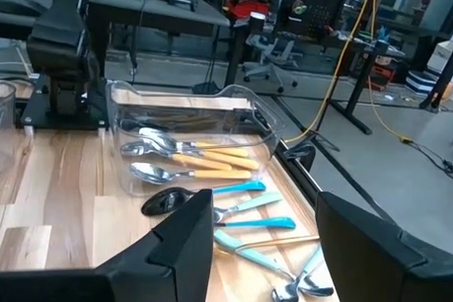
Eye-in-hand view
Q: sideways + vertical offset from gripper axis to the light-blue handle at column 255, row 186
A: right 0.8 cm and down 18.0 cm
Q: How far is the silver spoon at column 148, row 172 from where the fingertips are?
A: 38.1 cm
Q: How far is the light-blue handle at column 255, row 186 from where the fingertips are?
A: 40.0 cm
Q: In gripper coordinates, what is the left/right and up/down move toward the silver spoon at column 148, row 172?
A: left 14.7 cm and down 14.0 cm
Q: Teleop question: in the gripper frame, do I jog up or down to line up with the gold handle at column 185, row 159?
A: down
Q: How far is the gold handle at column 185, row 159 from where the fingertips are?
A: 42.1 cm
